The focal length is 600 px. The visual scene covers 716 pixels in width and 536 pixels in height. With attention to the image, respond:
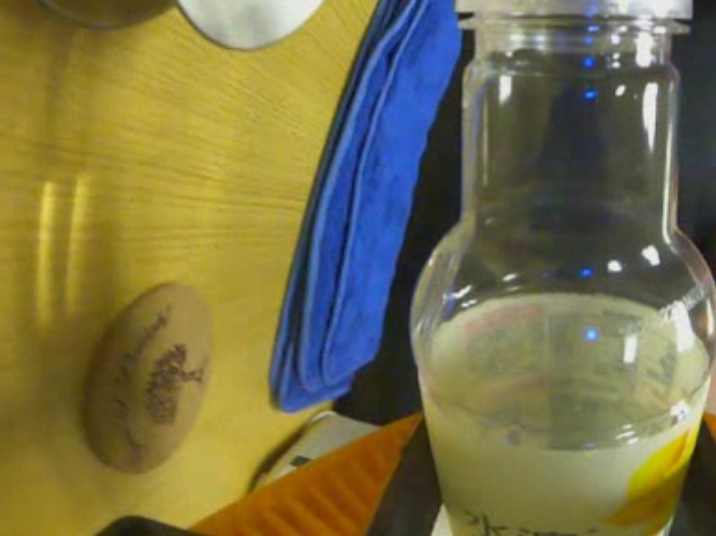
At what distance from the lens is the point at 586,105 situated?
83 millimetres

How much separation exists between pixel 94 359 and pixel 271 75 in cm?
17.7

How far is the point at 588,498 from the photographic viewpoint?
101mm

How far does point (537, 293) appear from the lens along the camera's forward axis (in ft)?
0.310

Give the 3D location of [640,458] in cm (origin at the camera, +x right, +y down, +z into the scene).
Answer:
(4.8, 4.3, 9.6)

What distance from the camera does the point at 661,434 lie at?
0.095 metres

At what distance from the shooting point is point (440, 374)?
10.9 centimetres

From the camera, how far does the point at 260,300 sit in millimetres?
353

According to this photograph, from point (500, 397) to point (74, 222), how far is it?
150 mm

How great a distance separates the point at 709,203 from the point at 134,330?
0.499 metres

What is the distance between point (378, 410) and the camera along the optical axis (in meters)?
0.599

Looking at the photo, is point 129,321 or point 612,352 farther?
point 129,321

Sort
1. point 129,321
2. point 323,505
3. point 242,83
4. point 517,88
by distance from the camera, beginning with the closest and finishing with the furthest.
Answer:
1. point 517,88
2. point 323,505
3. point 129,321
4. point 242,83

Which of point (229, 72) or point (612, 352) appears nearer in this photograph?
point (612, 352)

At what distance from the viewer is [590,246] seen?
0.092m

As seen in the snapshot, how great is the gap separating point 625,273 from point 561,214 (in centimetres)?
1.6

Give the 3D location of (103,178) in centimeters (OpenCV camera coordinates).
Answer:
(-9.0, -2.9, 18.8)

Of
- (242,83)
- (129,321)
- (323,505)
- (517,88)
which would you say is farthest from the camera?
(242,83)

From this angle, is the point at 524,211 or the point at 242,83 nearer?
the point at 524,211

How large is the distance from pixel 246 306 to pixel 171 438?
0.330 feet

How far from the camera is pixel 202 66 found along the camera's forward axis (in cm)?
22.5

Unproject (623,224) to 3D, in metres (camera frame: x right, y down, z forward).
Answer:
(0.044, -0.008, 0.091)

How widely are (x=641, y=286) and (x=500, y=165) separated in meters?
0.034
